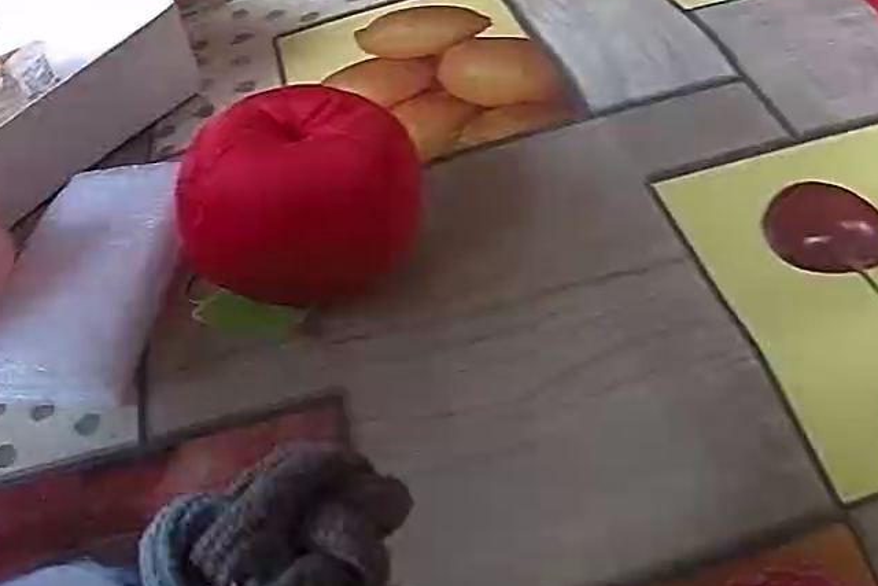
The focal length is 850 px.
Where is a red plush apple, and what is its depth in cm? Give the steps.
Position in the image: (301, 185)
Edges: (176, 196), (419, 196)
Apparent size = 419 - 176 = 243 px
True size: about 6.4 cm
Depth = focal length * true size / apparent size = 850 * 6.4 / 243 = 22.4 cm
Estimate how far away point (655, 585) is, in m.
0.164
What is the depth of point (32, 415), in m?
0.242
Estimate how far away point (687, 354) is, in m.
0.197
